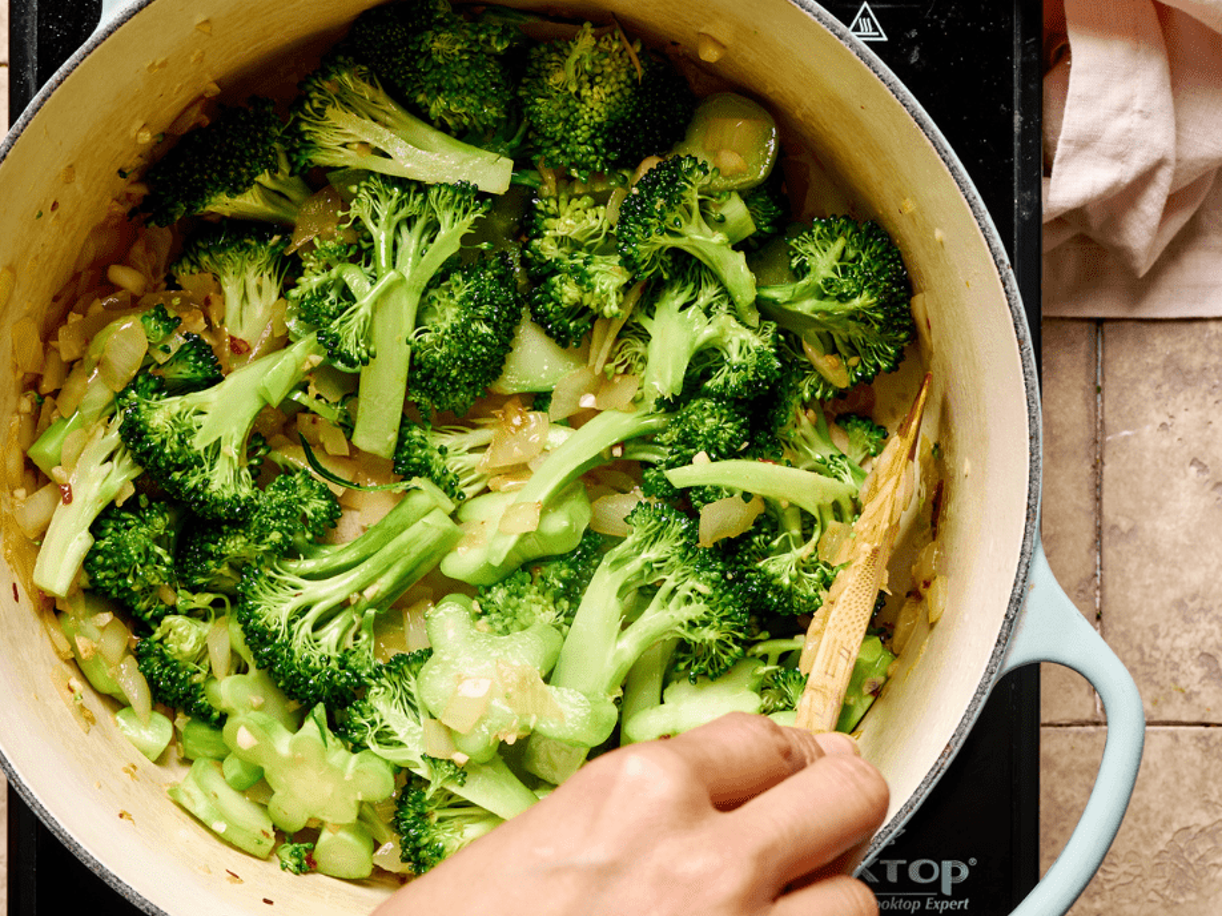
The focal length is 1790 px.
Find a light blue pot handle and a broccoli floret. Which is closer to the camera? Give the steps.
Light blue pot handle: pixel (1088, 838), depth ≈ 42.8 cm
Broccoli floret: pixel (659, 617), depth ≈ 47.9 cm
Depths: 42.8 < 47.9
Closer: light blue pot handle
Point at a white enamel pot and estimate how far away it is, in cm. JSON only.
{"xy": [318, 0], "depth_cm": 46.2}
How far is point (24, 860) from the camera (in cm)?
48.8
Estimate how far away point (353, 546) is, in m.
0.491
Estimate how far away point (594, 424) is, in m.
0.486
